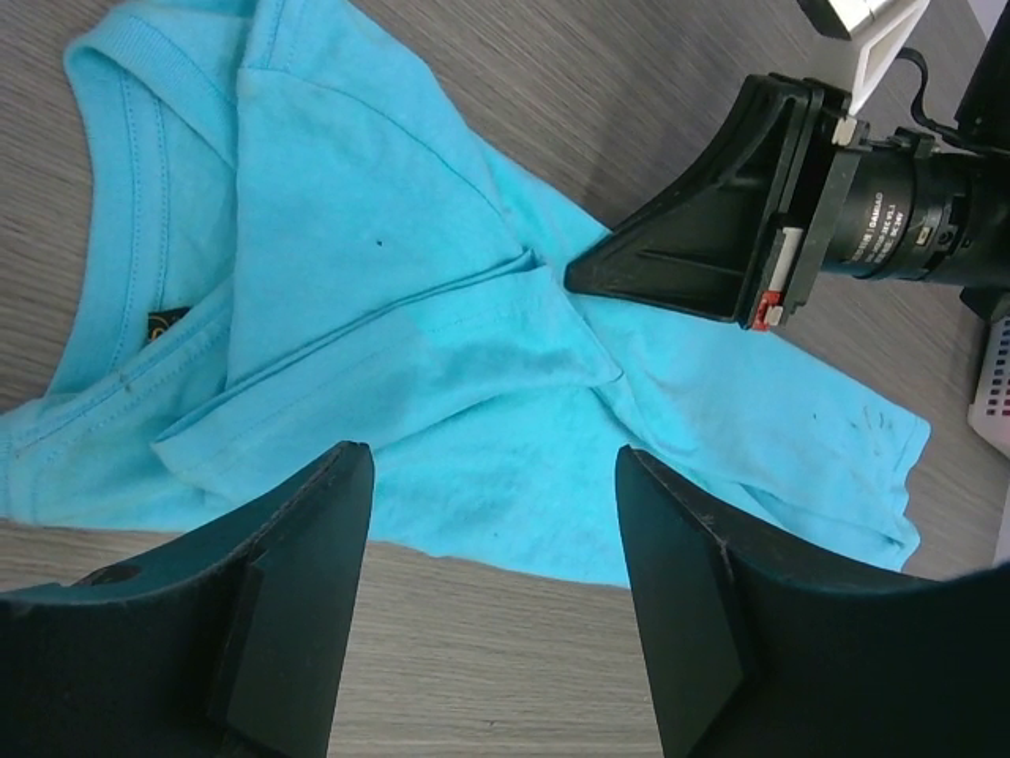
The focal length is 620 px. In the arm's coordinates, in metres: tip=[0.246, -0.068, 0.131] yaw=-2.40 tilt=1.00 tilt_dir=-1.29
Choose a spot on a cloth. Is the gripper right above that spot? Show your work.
Cloth: pixel (295, 190)
Going straight down, the gripper lands at: (347, 426)
Gap right in the picture ~ -0.016 m
Gap up in the picture ~ 0.084 m
Picture right, in the arm's axes = (cos(yaw), sin(yaw)) = (cos(-2.40), sin(-2.40)) = (-0.737, -0.675)
Picture up, in the arm's axes = (-sin(yaw), cos(yaw)) = (0.675, -0.737)
Move = gap right * picture right + gap up * picture up = -0.016 * (-0.737, -0.675) + 0.084 * (0.675, -0.737) = (0.068, -0.051) m
Goal = tip + move = (0.246, -0.068) + (0.068, -0.051) = (0.314, -0.119) m
Length of the move = sqrt(0.068**2 + (-0.051)**2) = 0.085 m
Lined up (within 0.02 m)? 0.085 >= 0.02, so no
